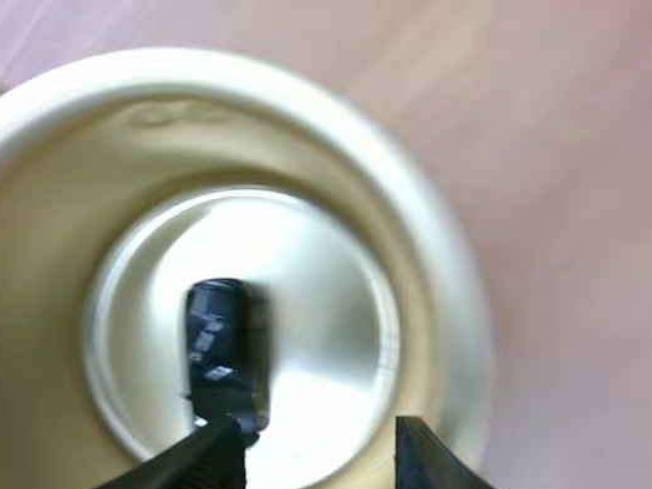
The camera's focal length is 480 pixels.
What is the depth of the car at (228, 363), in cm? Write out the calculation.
Physical span ≈ 3.2 cm
Endpoints: (188, 363), (270, 363)
Apparent span = 270 - 188 = 82 px
Depth = focal length · physical span / apparent span = 480 · 3.2 / 82 = 18.7 cm
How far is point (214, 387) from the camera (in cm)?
18.1
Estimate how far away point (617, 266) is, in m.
0.195
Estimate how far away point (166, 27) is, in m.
0.198
